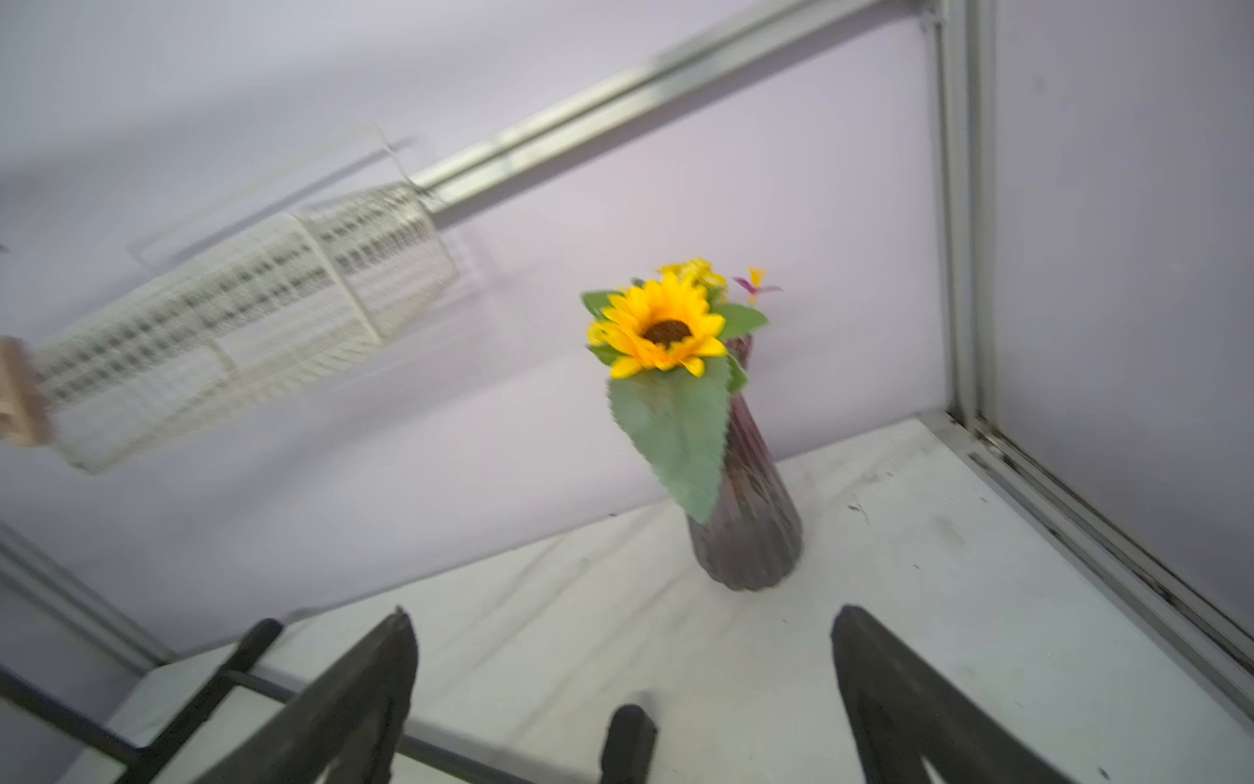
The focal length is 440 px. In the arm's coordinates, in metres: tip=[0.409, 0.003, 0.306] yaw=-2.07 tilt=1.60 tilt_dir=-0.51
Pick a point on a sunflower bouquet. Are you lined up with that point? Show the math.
Sunflower bouquet: pixel (663, 328)
Where the gripper would land if lowered vertically: below the picture
Offset right in the picture ~ 0.024 m
Offset up in the picture ~ 0.211 m
Picture right, in the arm's axes = (cos(yaw), sin(yaw)) = (cos(-2.07), sin(-2.07)) = (-0.479, -0.878)
Picture up, in the arm's axes = (-sin(yaw), cos(yaw)) = (0.878, -0.479)
Move = offset right * picture right + offset up * picture up = 0.024 * (-0.479, -0.878) + 0.211 * (0.878, -0.479) = (0.174, -0.122) m
Target = tip + move = (0.409, 0.003) + (0.174, -0.122) = (0.583, -0.119) m
Distance to move = sqrt(0.174**2 + (-0.122)**2) = 0.213 m
Lined up (within 0.02 m)? 0.213 >= 0.02, so no
